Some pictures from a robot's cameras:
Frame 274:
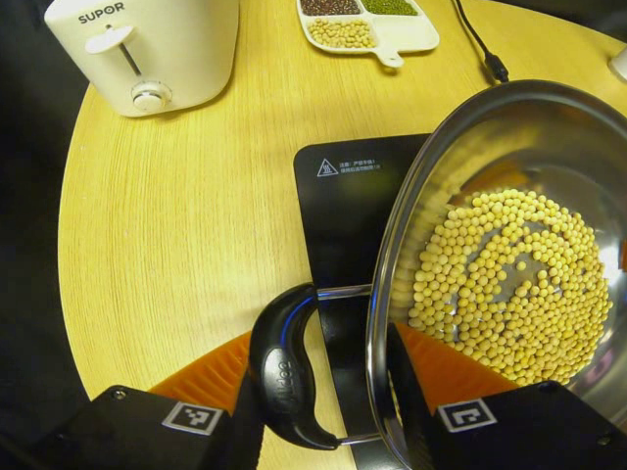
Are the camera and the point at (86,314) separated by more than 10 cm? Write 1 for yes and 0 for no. 1
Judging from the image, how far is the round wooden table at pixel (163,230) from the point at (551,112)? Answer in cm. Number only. 27.3
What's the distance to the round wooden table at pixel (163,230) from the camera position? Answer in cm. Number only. 21.6
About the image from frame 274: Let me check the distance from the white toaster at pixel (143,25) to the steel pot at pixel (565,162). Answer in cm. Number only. 31.0
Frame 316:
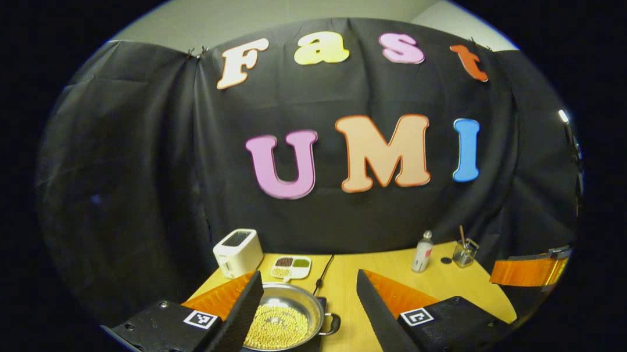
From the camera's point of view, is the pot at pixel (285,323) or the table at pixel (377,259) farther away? table
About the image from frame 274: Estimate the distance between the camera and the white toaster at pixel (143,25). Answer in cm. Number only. 13.9
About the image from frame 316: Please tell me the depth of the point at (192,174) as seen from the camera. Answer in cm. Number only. 73.0
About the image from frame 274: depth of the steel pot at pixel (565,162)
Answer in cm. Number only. 16.0
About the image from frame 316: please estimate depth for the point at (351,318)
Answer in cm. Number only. 36.2
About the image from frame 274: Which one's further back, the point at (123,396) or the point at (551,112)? point at (551,112)
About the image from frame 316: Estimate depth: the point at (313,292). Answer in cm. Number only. 49.5
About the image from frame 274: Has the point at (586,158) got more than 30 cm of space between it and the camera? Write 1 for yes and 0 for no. 0
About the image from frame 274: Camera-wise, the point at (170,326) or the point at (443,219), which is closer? point at (443,219)
